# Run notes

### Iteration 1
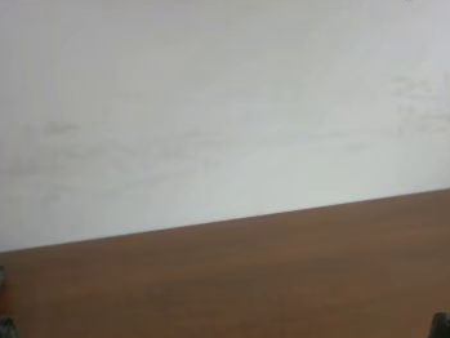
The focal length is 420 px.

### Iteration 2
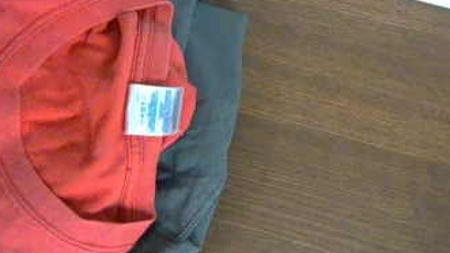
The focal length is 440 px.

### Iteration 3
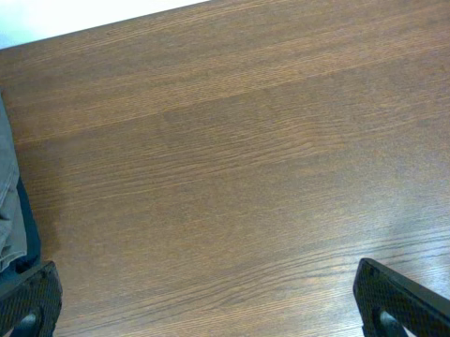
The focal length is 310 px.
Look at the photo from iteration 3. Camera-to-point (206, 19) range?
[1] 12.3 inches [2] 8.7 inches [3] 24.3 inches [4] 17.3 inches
[4] 17.3 inches
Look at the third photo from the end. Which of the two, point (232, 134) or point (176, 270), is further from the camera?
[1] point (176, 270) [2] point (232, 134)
[2] point (232, 134)
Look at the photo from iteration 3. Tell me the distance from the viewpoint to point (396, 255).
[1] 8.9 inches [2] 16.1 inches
[2] 16.1 inches
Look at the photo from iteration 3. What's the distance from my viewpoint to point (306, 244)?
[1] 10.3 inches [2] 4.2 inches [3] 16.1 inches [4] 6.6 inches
[3] 16.1 inches
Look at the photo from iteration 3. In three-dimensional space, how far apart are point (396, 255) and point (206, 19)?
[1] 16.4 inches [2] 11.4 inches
[1] 16.4 inches
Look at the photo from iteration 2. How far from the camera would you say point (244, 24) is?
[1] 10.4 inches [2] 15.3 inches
[2] 15.3 inches
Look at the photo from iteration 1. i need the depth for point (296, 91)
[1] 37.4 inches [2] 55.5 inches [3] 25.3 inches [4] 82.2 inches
[3] 25.3 inches
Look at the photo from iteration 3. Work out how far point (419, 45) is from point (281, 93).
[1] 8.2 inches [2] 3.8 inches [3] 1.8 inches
[1] 8.2 inches
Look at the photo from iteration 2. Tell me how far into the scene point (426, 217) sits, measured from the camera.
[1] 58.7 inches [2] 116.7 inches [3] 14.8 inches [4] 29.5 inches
[3] 14.8 inches
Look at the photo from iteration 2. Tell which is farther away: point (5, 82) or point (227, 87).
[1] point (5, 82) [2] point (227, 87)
[2] point (227, 87)
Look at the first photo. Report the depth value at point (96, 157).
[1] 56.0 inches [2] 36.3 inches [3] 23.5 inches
[3] 23.5 inches
